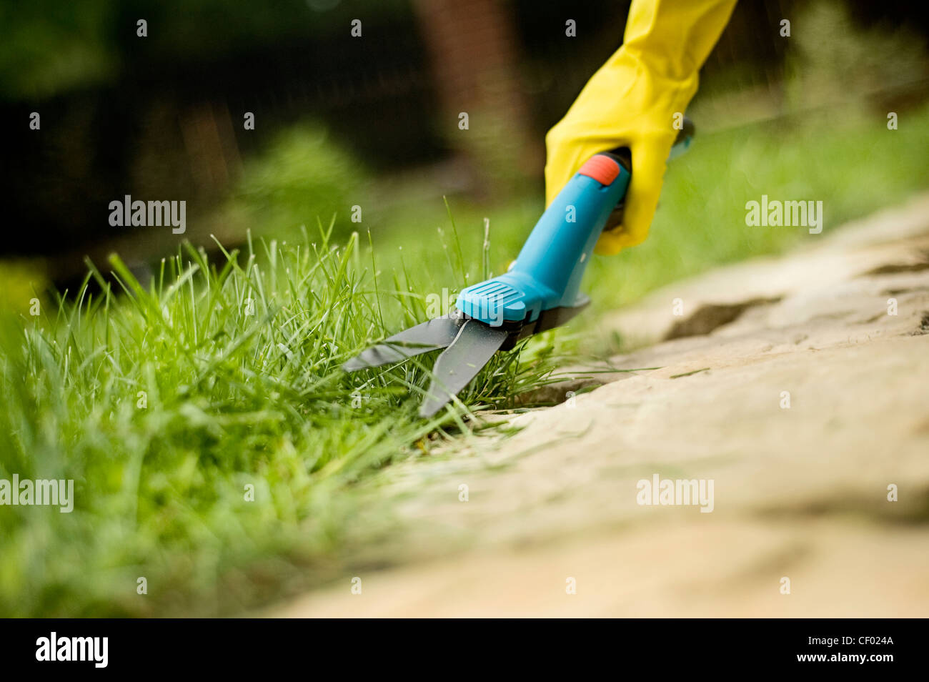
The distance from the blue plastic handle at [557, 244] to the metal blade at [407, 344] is 13.9 cm.
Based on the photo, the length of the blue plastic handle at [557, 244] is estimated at 20.9 cm.
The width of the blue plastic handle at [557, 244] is 4.9 cm.
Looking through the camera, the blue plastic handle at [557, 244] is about 76.6 cm away.
